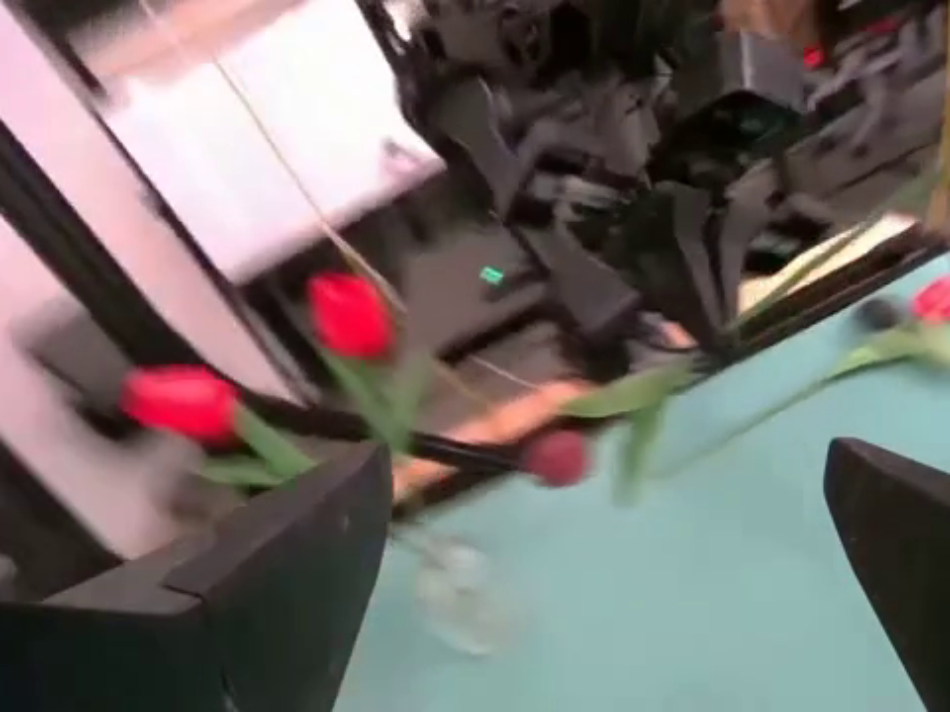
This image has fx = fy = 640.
Operator: Coming at the leaf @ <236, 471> from the side nearest the gripper: is that from the left or right in the image?
Robot: right
Operator: Taking max over x of the image's centre point and the leaf, which would be picked, the object or the centre?
Robot: the centre
Operator: Of the gripper's left or right sides in the wrist camera view, which one lacks the red flower @ <179, 398>?
Robot: right
